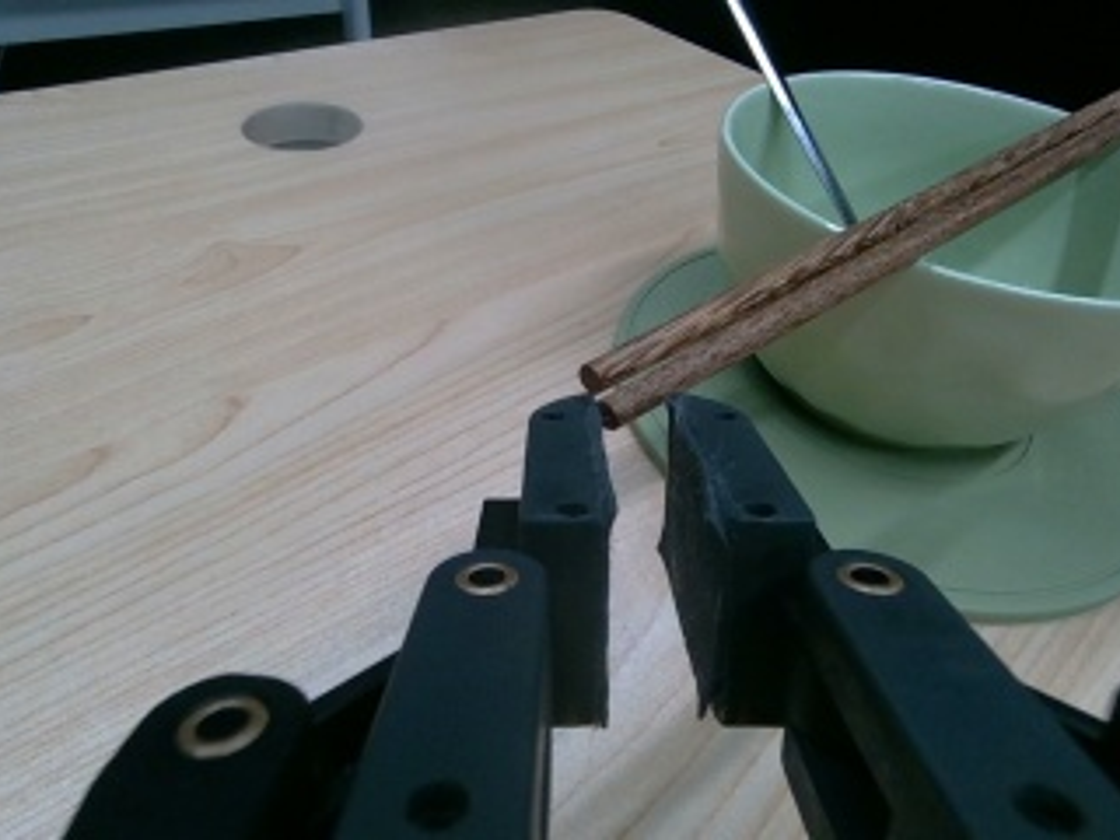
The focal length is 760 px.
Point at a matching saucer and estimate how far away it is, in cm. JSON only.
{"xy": [1034, 523], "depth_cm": 18.9}
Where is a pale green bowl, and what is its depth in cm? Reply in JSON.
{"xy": [1044, 306], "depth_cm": 14.1}
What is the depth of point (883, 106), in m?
0.23
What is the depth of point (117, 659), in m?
0.15
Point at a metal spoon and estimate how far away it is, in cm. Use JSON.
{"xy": [764, 61], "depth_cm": 21.1}
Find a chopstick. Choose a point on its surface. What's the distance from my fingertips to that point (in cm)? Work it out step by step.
Where the fingertips would meet: pixel (621, 471), depth ≈ 11.4 cm
Chopstick: pixel (827, 285), depth ≈ 12.5 cm
Ahead = object depth − fingertip depth = 12.5 − 11.4 = 1.1 cm
Right of the fingertips ≈ 3.5 cm
Down from the fingertips ≈ -3.0 cm
Distance = √(ahead² + right² + down²) = √(1.1² + 3.5² + (-3.0)²) = 4.7 cm
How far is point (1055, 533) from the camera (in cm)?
18.7
